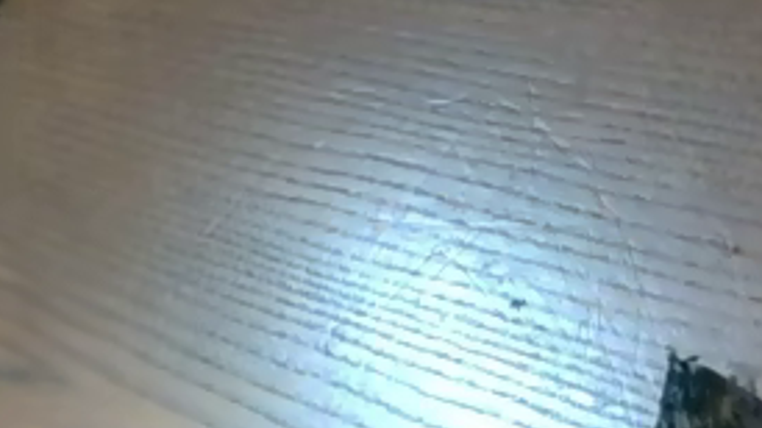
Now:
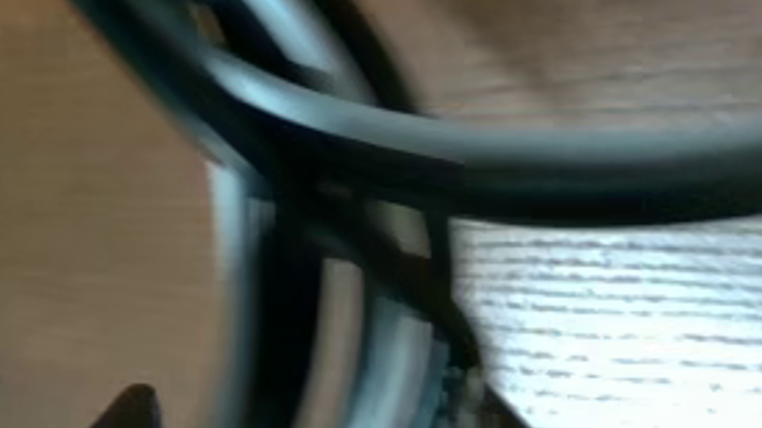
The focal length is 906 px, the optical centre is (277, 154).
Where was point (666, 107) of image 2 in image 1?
out of view
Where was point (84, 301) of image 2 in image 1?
out of view
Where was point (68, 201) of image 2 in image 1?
out of view
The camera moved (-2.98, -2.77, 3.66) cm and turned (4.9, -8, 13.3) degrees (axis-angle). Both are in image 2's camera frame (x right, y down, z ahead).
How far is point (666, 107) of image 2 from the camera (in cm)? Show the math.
In image 1: out of view, so can't triangulate
Depth: about 18.1 cm
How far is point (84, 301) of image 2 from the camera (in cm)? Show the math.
In image 1: out of view, so can't triangulate
Depth: about 28.5 cm
